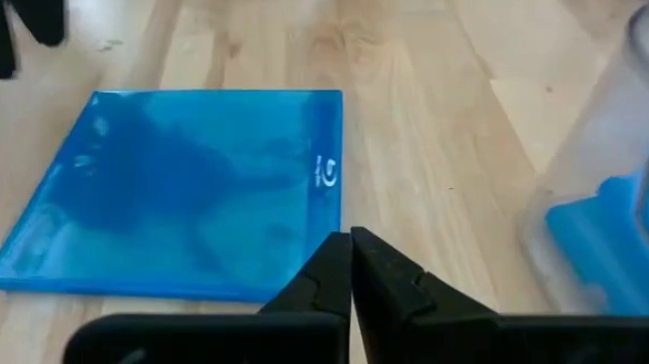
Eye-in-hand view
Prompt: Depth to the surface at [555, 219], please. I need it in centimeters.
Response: 18.6 centimeters

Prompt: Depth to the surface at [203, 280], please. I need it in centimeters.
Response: 16.5 centimeters

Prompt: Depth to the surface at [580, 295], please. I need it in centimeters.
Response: 16.7 centimeters

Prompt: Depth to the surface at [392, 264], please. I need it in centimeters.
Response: 7.8 centimeters

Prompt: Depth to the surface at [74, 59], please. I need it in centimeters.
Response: 27.0 centimeters

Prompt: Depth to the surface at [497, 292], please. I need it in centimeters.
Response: 16.9 centimeters

